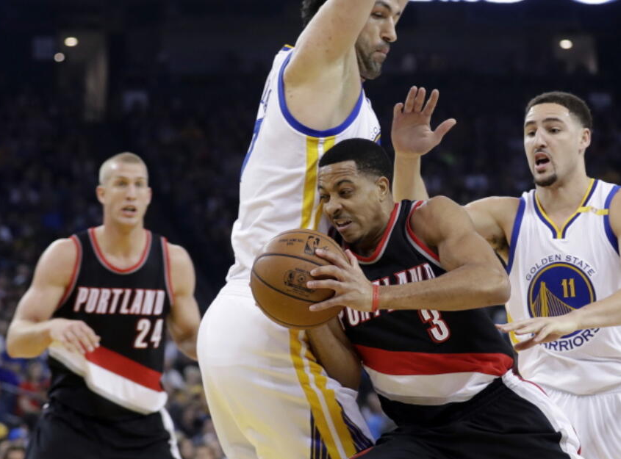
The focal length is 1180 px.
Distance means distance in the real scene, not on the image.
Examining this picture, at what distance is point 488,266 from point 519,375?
2.97 feet

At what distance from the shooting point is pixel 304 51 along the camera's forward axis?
366 centimetres

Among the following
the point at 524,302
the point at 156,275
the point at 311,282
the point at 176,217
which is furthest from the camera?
the point at 176,217

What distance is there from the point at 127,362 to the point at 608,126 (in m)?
20.0

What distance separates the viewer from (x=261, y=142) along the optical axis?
12.7ft

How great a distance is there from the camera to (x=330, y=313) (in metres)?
3.62

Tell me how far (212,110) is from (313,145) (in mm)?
20621

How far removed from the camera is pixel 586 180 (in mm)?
5049

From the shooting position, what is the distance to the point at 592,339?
476cm

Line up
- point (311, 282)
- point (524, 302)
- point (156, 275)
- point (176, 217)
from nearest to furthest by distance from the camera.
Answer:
point (311, 282) < point (524, 302) < point (156, 275) < point (176, 217)

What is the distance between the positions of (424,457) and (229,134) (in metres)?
19.3

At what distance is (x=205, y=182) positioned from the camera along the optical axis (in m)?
21.4

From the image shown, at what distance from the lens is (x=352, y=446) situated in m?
3.92

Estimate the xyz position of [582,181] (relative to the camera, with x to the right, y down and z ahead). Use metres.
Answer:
(1.16, -0.20, 5.00)

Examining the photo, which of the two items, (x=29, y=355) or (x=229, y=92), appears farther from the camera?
(x=229, y=92)

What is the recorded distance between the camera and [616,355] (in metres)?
4.76

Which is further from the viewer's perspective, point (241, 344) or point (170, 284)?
point (170, 284)

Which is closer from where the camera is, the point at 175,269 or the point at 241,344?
the point at 241,344

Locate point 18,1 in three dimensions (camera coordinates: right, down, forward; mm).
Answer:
(-5747, -4496, 23442)

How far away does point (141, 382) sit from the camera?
6.02m

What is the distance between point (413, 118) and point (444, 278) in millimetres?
1184

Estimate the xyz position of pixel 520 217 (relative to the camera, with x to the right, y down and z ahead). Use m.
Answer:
(0.90, -0.05, 5.02)

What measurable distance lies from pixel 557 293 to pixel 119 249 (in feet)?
7.95
